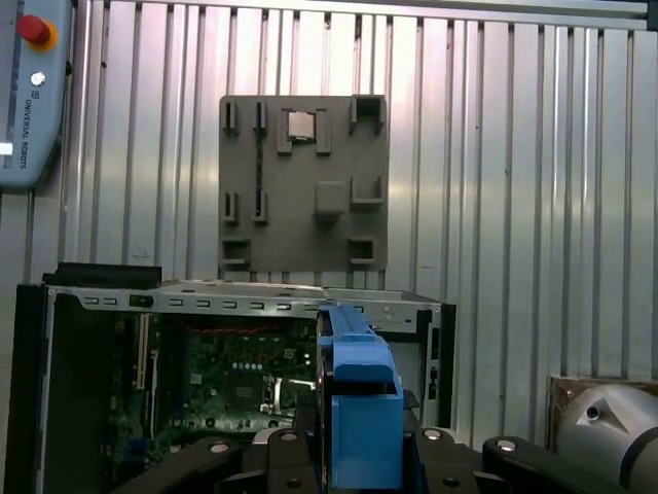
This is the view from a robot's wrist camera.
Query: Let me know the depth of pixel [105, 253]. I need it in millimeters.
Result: 504 mm or so.
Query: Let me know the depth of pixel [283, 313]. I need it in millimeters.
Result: 336 mm or so.
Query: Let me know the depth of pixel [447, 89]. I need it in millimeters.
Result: 525 mm or so.
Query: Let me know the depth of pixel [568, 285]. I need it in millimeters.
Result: 521 mm or so.
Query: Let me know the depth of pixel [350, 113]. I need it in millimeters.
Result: 493 mm or so.
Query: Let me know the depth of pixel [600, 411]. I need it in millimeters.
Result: 477 mm or so.
